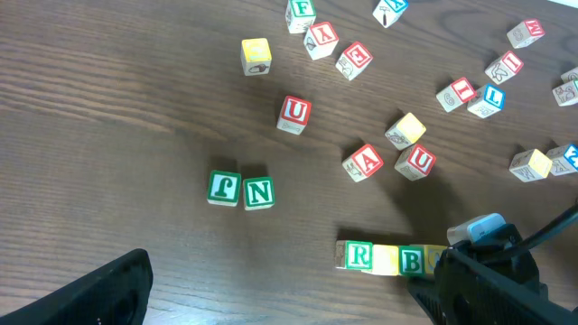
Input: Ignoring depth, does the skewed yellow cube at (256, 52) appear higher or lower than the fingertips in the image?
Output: In the image, the skewed yellow cube at (256, 52) appears higher than the fingertips.
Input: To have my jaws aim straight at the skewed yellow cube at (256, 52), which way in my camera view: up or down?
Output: Up, in the camera frame.
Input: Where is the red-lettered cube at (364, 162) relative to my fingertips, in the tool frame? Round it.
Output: You'd move 0.08 meters to the right, 0.07 meters down and 0.23 meters forward.
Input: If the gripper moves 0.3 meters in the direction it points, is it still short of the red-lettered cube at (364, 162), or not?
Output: no
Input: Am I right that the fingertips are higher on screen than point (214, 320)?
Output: Yes.
